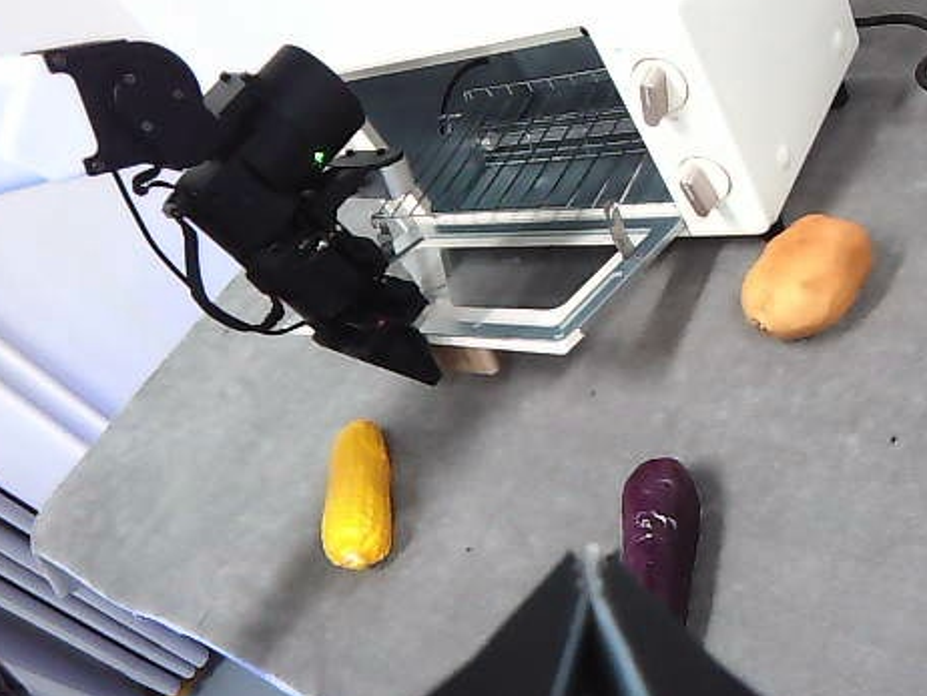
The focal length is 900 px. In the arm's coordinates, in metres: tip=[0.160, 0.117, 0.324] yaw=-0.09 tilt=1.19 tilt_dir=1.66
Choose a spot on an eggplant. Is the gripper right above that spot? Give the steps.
Eggplant: pixel (659, 492)
Spot straight below the gripper: below the image
Gap right in the image ≈ -0.078 m
Gap up in the image ≈ 0.239 m
Image right, in the arm's axes = (cos(yaw), sin(yaw)) = (cos(-0.09), sin(-0.09)) = (0.996, -0.090)
Image up, in the arm's axes = (-sin(yaw), cos(yaw)) = (0.090, 0.996)
Move = gap right · image right + gap up · image up = -0.078 · (0.996, -0.090) + 0.239 · (0.090, 0.996) = (-0.056, 0.245) m
Target = tip + move = (0.160, 0.117) + (-0.056, 0.245) = (0.104, 0.362) m
Distance to move = √((-0.056)² + 0.245²) = 0.251 m
Lined up (within 0.02 m)? 0.251 ≥ 0.02, so no
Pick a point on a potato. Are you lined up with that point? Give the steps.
Potato: pixel (807, 275)
Spot straight below the gripper: below the image
Gap right in the image ≈ 0.029 m
Gap up in the image ≈ 0.353 m
Image right, in the arm's axes = (cos(yaw), sin(yaw)) = (cos(-0.09), sin(-0.09)) = (0.996, -0.090)
Image up, in the arm's axes = (-sin(yaw), cos(yaw)) = (0.090, 0.996)
Move = gap right · image right + gap up · image up = 0.029 · (0.996, -0.090) + 0.353 · (0.090, 0.996) = (0.061, 0.349) m
Target = tip + move = (0.160, 0.117) + (0.061, 0.349) = (0.221, 0.466) m
Distance to move = √(0.061² + 0.349²) = 0.354 m
Lined up (within 0.02 m)? 0.354 ≥ 0.02, so no
